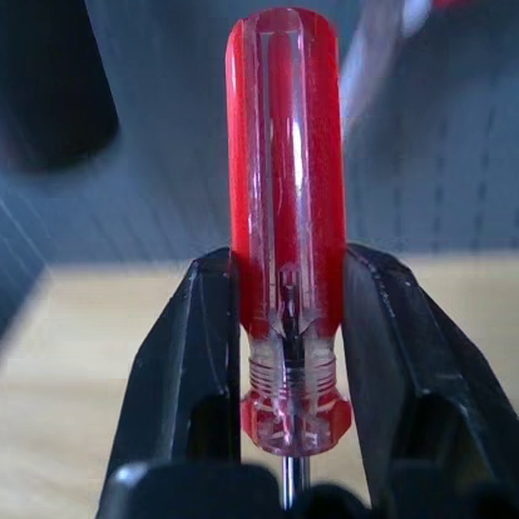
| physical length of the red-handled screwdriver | 9cm |
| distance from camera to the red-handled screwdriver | 10cm |
